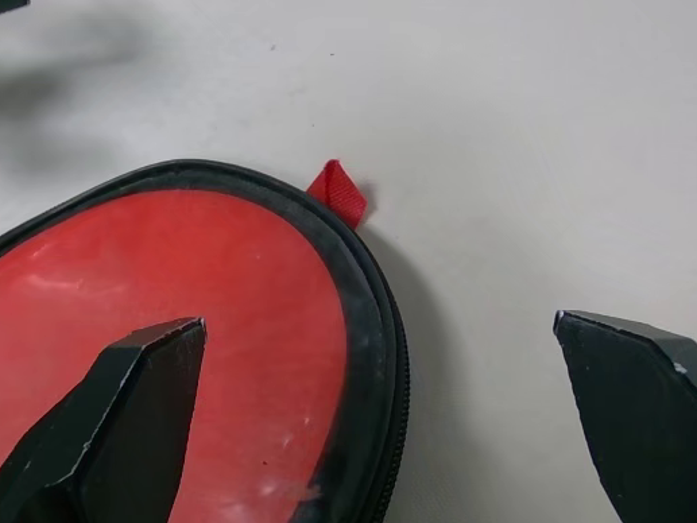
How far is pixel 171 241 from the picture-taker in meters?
0.18

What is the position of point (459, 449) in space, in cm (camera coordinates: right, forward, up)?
(2.8, 13.5, -4.8)

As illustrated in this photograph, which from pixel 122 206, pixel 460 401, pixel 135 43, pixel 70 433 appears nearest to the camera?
pixel 70 433

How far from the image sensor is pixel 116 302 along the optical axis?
0.540 feet

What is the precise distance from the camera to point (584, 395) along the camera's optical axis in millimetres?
93

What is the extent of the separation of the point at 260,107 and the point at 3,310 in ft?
0.42

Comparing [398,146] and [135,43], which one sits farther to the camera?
[135,43]

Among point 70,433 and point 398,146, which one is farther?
point 398,146

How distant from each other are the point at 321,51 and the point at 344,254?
4.88 inches

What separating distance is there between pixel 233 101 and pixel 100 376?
18.6cm

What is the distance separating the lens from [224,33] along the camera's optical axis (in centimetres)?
26.4

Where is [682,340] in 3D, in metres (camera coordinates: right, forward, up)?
(0.048, 0.078, -0.011)

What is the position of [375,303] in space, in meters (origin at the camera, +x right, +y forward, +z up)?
(0.007, 0.147, -0.012)

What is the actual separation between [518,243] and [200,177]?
0.375 ft

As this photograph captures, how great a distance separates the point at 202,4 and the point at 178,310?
197 millimetres

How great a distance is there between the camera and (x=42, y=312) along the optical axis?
0.18 metres

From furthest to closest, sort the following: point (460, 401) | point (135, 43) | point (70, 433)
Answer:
point (135, 43)
point (460, 401)
point (70, 433)

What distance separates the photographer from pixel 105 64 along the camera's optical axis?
0.27 metres

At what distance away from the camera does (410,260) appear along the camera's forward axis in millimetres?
173

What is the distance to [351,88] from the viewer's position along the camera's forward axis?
22.4 cm

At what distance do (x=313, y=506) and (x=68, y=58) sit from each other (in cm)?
26.8

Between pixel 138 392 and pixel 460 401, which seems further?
pixel 460 401

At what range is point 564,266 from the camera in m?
0.16
